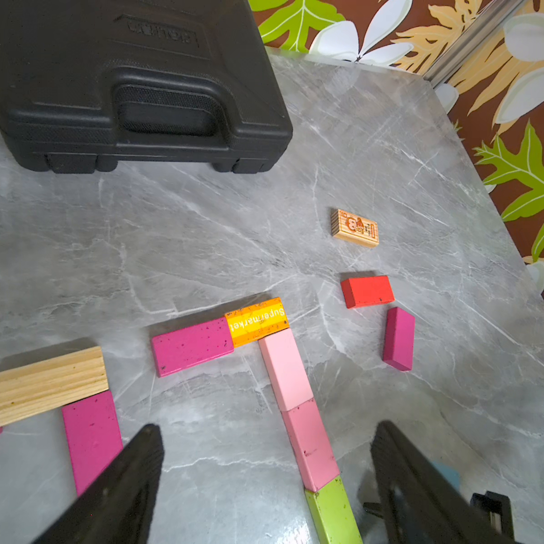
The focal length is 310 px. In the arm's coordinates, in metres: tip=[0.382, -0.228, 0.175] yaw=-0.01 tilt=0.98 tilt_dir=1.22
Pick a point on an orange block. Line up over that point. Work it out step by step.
Orange block: pixel (257, 321)
Going straight down, the gripper lands at: (172, 429)
Error right in the image ~ 0.059 m
Error up in the image ~ 0.080 m
Image right, in the arm's axes = (cos(yaw), sin(yaw)) = (cos(-0.01), sin(-0.01)) = (1.000, -0.010)
Image up, in the arm's axes = (-sin(yaw), cos(yaw)) = (0.010, 1.000)
Move = error right * image right + error up * image up = 0.059 * (1.000, -0.010) + 0.080 * (0.010, 1.000) = (0.060, 0.079) m
Target = tip + move = (0.382, -0.228) + (0.060, 0.079) = (0.442, -0.149) m
Distance to move = sqrt(0.060**2 + 0.079**2) = 0.099 m
Lined up before moving (within 0.02 m)? 0.099 >= 0.02, so no
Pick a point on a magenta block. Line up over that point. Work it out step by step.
Magenta block: pixel (191, 347)
Going straight down, the gripper lands at: (172, 429)
Error right in the image ~ 0.004 m
Error up in the image ~ 0.054 m
Image right, in the arm's axes = (cos(yaw), sin(yaw)) = (cos(-0.01), sin(-0.01)) = (1.000, -0.010)
Image up, in the arm's axes = (-sin(yaw), cos(yaw)) = (0.010, 1.000)
Move = error right * image right + error up * image up = 0.004 * (1.000, -0.010) + 0.054 * (0.010, 1.000) = (0.005, 0.054) m
Target = tip + move = (0.382, -0.228) + (0.005, 0.054) = (0.387, -0.174) m
Distance to move = sqrt(0.005**2 + 0.054**2) = 0.054 m
Lined up before moving (within 0.02 m)? 0.054 >= 0.02, so no
